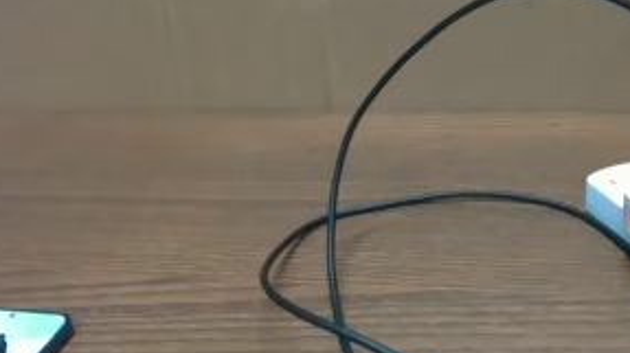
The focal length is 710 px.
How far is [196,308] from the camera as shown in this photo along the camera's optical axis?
0.422m

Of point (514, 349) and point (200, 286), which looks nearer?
point (514, 349)

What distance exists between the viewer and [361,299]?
409 mm

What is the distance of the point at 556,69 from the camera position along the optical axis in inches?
22.80

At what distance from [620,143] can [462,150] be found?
123mm

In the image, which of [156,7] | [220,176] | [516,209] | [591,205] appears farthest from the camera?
[156,7]

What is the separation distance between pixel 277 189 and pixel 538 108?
0.239 metres

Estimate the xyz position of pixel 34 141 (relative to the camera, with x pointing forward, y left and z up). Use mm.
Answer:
(675, 250, 33)

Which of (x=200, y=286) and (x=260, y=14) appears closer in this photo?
(x=200, y=286)

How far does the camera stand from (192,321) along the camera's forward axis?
0.413m

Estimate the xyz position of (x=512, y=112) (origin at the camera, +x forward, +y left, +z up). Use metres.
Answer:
(0.602, -0.172, 0.055)

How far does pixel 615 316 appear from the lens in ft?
1.194

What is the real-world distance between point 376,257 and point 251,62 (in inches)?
10.99

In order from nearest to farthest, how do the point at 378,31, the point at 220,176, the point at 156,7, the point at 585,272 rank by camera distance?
1. the point at 585,272
2. the point at 220,176
3. the point at 378,31
4. the point at 156,7

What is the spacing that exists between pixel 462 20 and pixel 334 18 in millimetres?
110

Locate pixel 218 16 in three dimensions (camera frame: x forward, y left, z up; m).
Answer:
(0.643, 0.084, 0.143)

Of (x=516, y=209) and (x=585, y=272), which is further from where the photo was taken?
(x=516, y=209)

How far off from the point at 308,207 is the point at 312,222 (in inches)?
1.04

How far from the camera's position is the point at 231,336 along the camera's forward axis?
1.301ft

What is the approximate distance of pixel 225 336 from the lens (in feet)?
1.304

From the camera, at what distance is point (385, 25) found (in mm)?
604

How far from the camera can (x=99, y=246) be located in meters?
0.496

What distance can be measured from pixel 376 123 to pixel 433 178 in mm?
116
